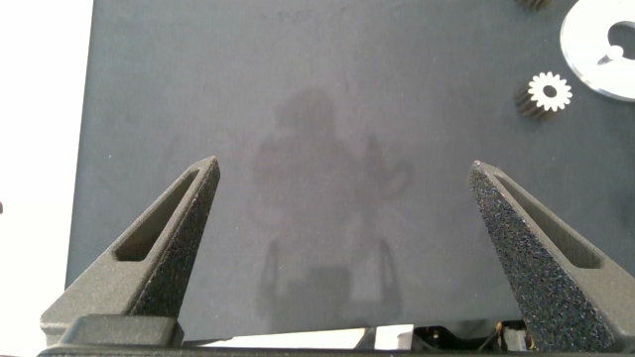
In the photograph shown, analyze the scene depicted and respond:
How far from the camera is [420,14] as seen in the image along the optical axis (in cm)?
37.1

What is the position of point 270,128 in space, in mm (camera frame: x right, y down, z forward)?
(-50, -53, 344)

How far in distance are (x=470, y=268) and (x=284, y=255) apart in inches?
7.14

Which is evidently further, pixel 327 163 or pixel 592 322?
pixel 327 163

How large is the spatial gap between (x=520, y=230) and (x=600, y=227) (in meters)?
0.317

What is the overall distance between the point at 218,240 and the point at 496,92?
1.092 feet

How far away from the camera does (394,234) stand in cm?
31.8

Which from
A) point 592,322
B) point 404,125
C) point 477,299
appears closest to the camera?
point 592,322

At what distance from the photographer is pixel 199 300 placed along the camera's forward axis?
0.308 meters

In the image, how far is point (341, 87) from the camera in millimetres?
353

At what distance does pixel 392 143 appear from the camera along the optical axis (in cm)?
33.8

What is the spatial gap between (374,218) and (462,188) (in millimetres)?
96

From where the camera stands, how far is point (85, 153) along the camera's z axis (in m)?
0.340

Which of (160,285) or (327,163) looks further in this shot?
(327,163)

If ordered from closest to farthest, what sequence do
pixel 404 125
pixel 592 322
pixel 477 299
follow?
1. pixel 592 322
2. pixel 477 299
3. pixel 404 125

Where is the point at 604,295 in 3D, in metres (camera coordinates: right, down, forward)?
(0.062, 0.025, 0.069)

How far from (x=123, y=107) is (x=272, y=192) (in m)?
0.192

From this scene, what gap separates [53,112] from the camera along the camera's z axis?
1.152 ft

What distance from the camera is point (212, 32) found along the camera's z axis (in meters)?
0.370

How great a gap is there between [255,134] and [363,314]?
0.211 metres

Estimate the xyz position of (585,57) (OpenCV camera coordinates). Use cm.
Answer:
(29.2, -13.2, 34.7)

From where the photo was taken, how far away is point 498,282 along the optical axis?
30.7 cm
